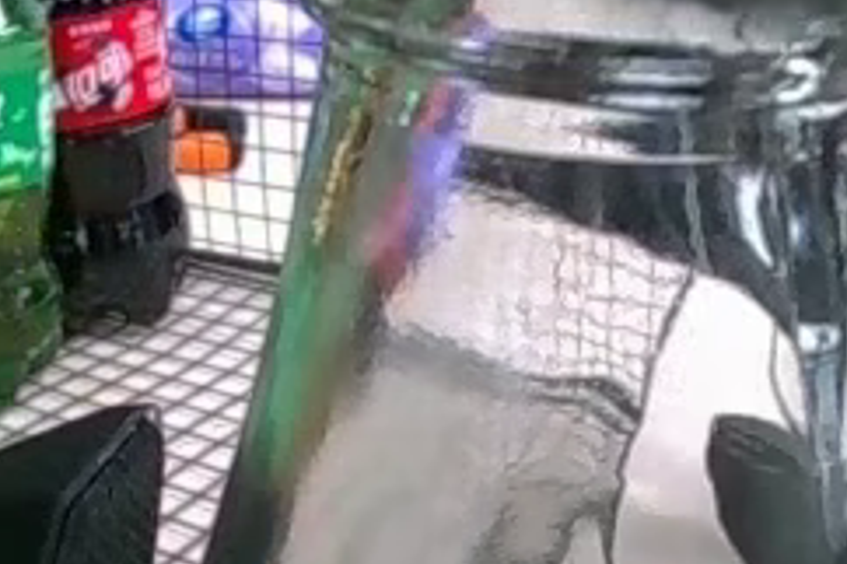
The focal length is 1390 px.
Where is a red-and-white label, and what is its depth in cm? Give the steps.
Pixel: (113, 68)
Edge pixels: (102, 11), (117, 122)
Size in pixels = √((117 − 102)² + (122 − 11)²) = 112 px
Actual size ≈ 3.2 cm
Distance = focal length × actual size / size in pixels = 1390 × 3.2 / 112 = 39.7 cm
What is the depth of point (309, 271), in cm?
8.2
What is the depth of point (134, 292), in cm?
44.0
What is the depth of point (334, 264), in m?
0.081
